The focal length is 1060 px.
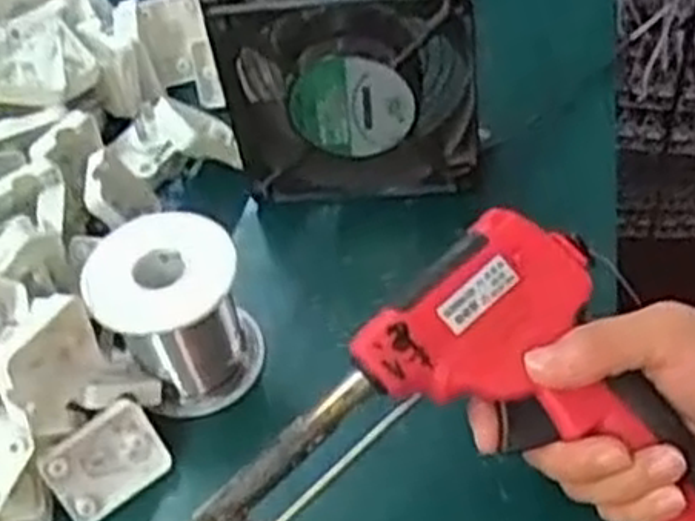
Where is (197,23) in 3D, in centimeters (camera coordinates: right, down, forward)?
(-8.5, -13.4, 63.2)

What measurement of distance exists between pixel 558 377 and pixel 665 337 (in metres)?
0.042

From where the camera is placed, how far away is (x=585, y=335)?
38.3 centimetres

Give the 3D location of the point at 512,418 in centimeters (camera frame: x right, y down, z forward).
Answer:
(6.4, 6.1, 39.9)

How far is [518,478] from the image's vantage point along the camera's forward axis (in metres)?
0.440

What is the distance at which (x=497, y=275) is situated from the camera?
1.299ft

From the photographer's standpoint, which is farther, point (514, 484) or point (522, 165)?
point (522, 165)

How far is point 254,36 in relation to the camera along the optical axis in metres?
0.490

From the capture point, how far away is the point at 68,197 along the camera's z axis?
556 millimetres

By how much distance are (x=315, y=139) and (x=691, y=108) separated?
584mm

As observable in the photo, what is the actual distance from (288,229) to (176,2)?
0.158m

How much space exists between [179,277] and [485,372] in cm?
14.2

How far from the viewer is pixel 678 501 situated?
378 mm

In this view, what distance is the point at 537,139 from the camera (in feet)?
1.844

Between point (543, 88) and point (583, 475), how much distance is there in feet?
0.794

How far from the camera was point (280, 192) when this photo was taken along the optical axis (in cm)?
56.0

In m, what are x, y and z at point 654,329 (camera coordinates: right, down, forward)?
(0.114, 0.026, 0.383)

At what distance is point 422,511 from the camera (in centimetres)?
44.2

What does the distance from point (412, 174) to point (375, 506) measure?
0.609 ft
